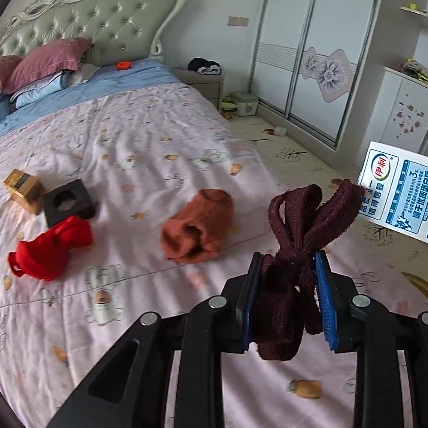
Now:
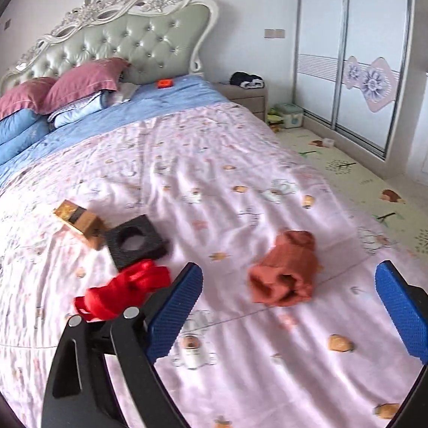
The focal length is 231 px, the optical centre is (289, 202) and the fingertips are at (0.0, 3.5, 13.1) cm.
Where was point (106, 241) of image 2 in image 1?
[43, 204]
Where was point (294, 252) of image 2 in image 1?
[204, 206]
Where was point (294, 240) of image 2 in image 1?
[207, 196]
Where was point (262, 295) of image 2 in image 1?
[171, 250]
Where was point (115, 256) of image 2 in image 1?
[48, 216]
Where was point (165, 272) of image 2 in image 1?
[86, 226]
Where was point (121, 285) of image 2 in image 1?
[47, 238]
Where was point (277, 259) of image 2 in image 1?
[187, 212]
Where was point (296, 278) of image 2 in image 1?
[200, 229]
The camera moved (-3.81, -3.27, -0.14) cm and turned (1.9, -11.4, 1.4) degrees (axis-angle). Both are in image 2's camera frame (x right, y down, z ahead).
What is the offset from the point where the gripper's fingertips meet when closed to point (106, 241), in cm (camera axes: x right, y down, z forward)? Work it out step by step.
In image 1: (43, 204)
Lens distortion: too large to triangulate
Depth ≈ 20.6 cm
Right of the camera ≈ -21.5 cm
Down from the camera ≈ 4.6 cm
Offset = (right, down, depth) − fingertips = (-21.5, 4.6, 20.6) − (0.0, 3.5, 13.1) = (-21.5, 1.1, 7.5) cm
Between the fingers? no
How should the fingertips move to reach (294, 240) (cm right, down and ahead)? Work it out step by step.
In image 1: (207, 196)
Lens distortion: too large to triangulate
Depth ≈ 21.6 cm
Right of the camera = (x − centre x) × depth ÷ focal length = (294 − 289) × 21.6 ÷ 231 = 0.5 cm
Down from the camera = (y − centre y) × depth ÷ focal length = (240 − 202) × 21.6 ÷ 231 = 3.6 cm
Offset = (right, down, depth) − fingertips = (0.5, 3.6, 21.6) − (0.0, 3.5, 13.1) = (0.5, 0.1, 8.5) cm
Between the fingers? no
